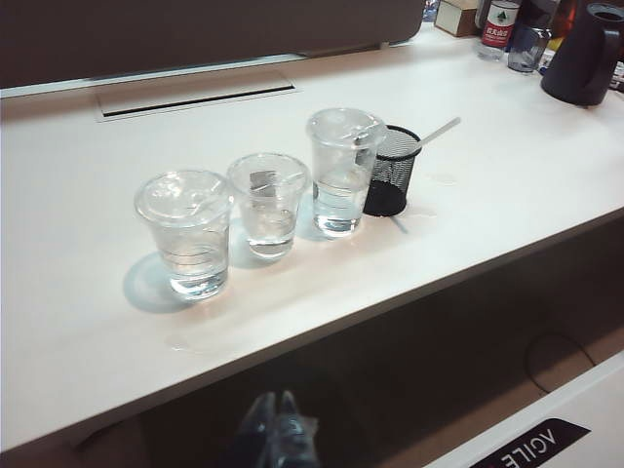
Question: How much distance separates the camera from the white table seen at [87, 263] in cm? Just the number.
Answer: 53.0

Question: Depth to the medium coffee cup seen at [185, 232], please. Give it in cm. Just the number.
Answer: 41.8

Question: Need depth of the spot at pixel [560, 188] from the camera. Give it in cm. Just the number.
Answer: 71.7

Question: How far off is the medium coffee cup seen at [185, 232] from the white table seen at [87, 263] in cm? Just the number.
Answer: 19.2

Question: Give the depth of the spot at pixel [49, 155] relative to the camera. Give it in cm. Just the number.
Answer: 69.5

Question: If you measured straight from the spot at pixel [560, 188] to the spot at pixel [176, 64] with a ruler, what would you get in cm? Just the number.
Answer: 77.5

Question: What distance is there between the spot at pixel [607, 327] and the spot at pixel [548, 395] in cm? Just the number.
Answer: 123.5

